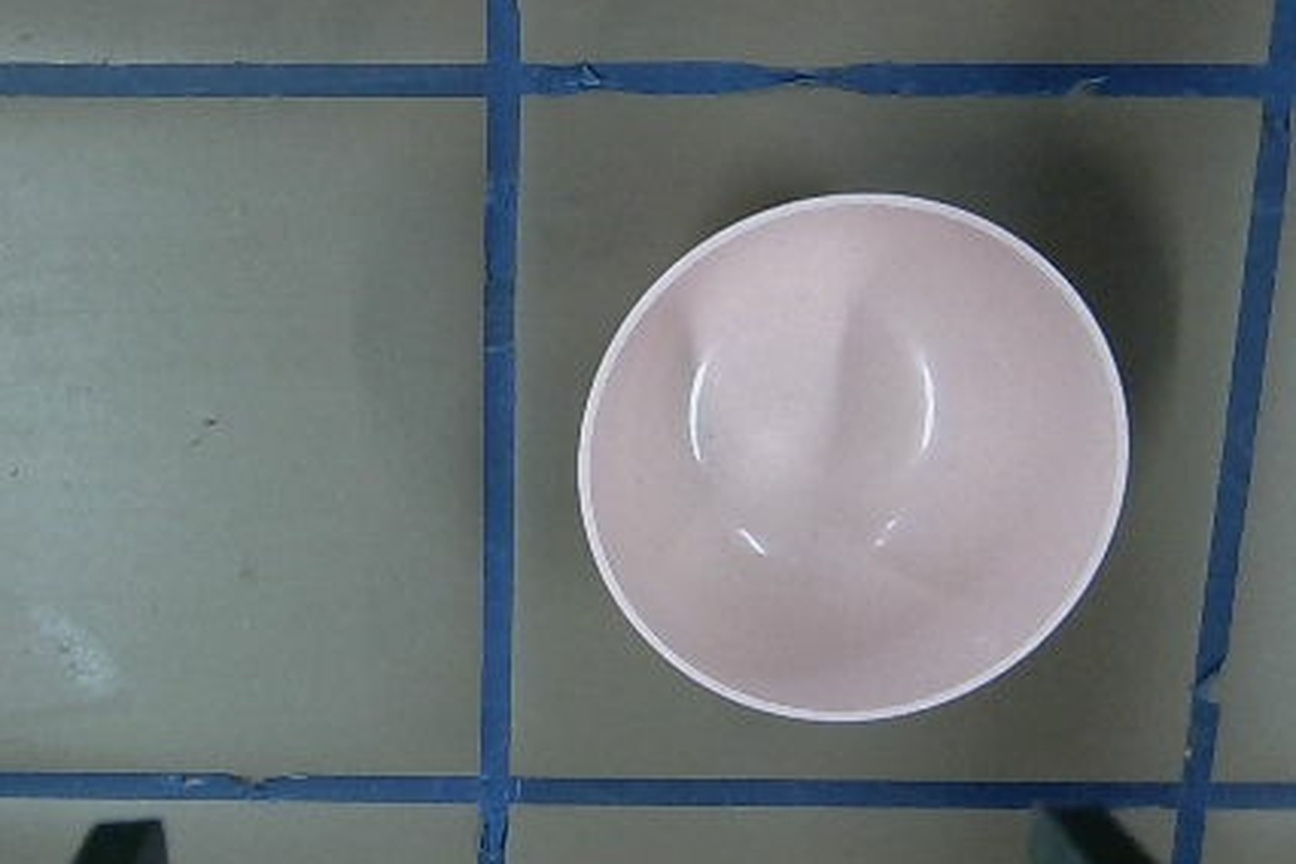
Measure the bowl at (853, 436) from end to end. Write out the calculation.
Physical span ≈ 14.9 cm
Edges: (579, 457), (1127, 457)
Apparent span = 1127 - 579 = 548 px
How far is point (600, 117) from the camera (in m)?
0.434
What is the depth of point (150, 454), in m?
0.457
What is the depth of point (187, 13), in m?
0.428
